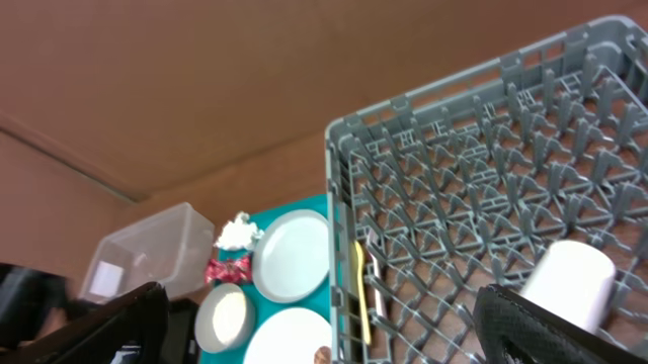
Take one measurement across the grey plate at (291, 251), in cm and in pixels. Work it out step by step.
Physical size ≈ 18.0 cm
Edge pixels: (290, 212), (290, 301)
Size in pixels = 301 − 212 = 89 px
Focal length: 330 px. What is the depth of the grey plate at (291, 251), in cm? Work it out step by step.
Depth = focal length × physical size ÷ size in pixels = 330 × 18.0 ÷ 89 = 66.7 cm
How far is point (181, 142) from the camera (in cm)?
86.9
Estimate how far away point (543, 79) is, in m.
0.559
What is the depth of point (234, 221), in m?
0.721
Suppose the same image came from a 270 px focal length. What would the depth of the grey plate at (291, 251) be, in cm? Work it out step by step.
Depth = focal length × physical size ÷ size in pixels = 270 × 18.0 ÷ 89 = 54.6 cm
